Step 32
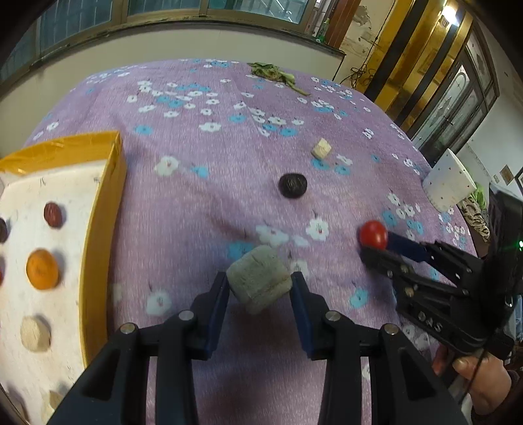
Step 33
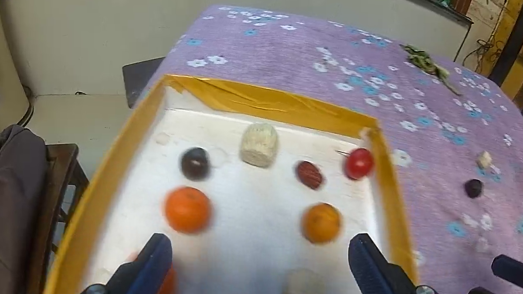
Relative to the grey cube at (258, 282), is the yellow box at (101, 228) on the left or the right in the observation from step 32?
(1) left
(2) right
1
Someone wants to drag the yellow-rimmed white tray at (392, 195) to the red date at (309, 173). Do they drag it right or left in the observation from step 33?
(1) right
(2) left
2
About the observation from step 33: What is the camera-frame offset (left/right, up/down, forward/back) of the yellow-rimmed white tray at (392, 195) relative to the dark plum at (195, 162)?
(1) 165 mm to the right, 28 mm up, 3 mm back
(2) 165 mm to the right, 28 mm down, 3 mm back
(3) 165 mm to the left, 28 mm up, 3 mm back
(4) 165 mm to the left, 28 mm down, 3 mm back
2
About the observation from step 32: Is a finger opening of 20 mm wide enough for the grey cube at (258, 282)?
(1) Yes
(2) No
2
